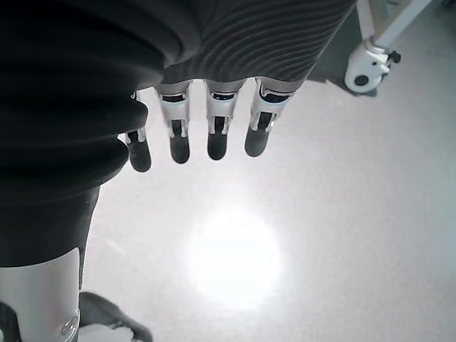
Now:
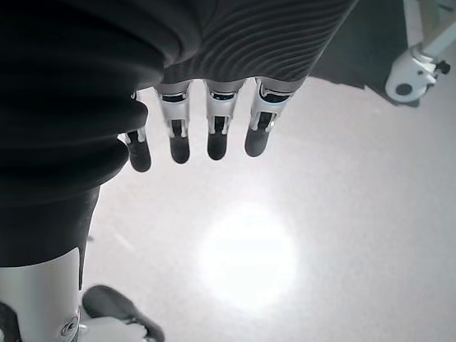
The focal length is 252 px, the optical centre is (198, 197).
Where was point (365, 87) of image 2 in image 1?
[326, 80]
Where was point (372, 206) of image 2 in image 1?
[342, 191]
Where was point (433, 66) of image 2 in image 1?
[385, 56]
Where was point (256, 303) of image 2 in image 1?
[241, 294]
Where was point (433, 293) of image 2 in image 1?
[405, 267]
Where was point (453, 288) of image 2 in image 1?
[423, 262]
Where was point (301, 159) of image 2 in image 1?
[273, 152]
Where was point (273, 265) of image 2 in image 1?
[255, 256]
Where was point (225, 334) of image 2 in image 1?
[214, 327]
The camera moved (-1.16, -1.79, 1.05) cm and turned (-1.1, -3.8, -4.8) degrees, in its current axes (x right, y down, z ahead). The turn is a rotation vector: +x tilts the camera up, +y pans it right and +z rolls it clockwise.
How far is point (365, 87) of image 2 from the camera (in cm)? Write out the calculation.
Match in image 1: (326, 80)
Lens distortion: small
Corrected for the turn = (326, 80) rotated by (1.1, 3.8, 4.8) degrees = (359, 82)
Parallax in x = 359 − 365 = -6 px, too small to triangulate
Depth by eye ≈ 76.6 cm
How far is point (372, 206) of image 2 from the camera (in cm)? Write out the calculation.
Match in image 1: (342, 191)
Lens distortion: small
Corrected for the turn = (342, 191) rotated by (1.1, 3.8, 4.8) degrees = (365, 199)
Parallax in x = 365 − 372 = -7 px, too small to triangulate
Depth by eye ≈ 68.3 cm
